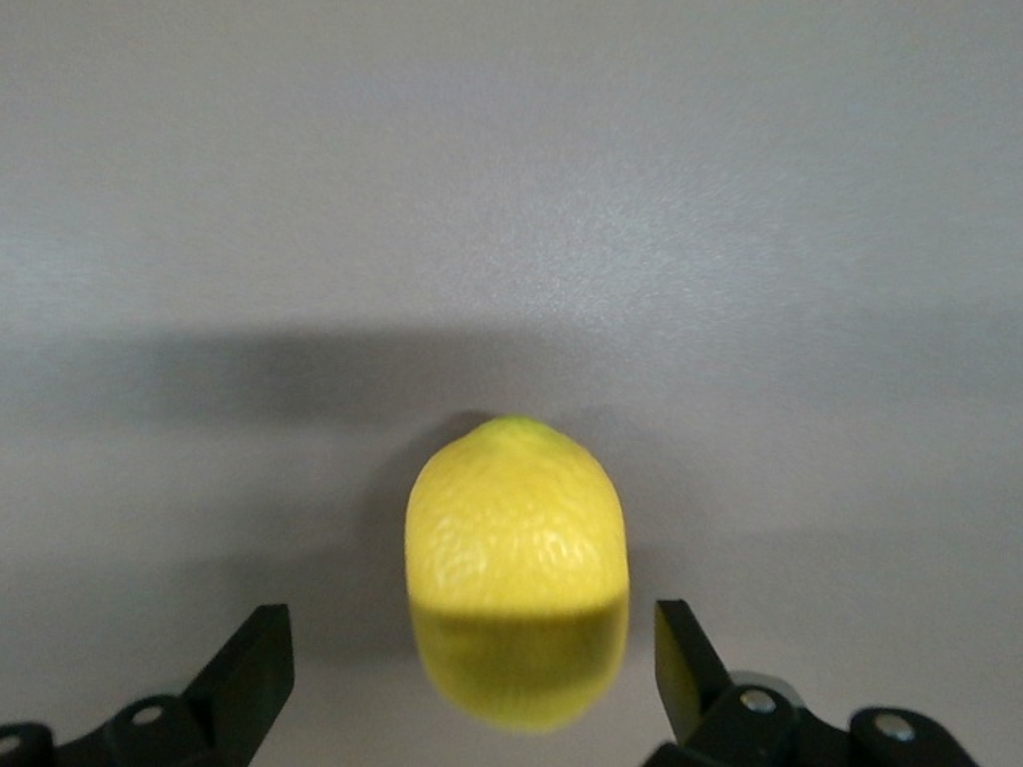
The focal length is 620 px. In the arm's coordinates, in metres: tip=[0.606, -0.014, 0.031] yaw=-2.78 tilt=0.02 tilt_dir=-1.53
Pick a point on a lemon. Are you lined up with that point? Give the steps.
Lemon: pixel (517, 560)
Going straight down, the gripper lands at: (474, 611)
Error right in the picture ≈ 0.011 m
Error up in the picture ≈ 0.023 m
Picture right, in the arm's axes = (cos(yaw), sin(yaw)) = (cos(-2.78), sin(-2.78)) = (-0.935, -0.354)
Picture up, in the arm's axes = (-sin(yaw), cos(yaw)) = (0.354, -0.935)
Move = error right × picture right + error up × picture up = 0.011 × (-0.935, -0.354) + 0.023 × (0.354, -0.935) = (-0.002, -0.025) m
New position = tip + move = (0.606, -0.014) + (-0.002, -0.025) = (0.604, -0.039) m
Distance to move = √((-0.002)² + (-0.025)²) = 0.025 m
Lined up (within 0.02 m)? 0.025 ≥ 0.02, so no
